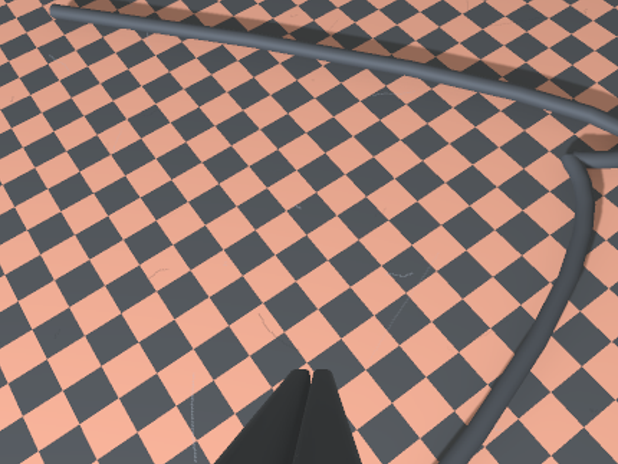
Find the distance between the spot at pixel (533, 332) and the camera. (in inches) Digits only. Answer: 8.1
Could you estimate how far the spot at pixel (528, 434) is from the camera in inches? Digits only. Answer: 7.7
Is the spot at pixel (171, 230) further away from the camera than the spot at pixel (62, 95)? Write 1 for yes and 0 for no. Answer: 0
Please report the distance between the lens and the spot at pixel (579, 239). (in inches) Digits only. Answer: 8.7
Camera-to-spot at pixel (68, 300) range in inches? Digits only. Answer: 9.5
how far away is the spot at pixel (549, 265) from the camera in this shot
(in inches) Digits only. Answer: 8.8
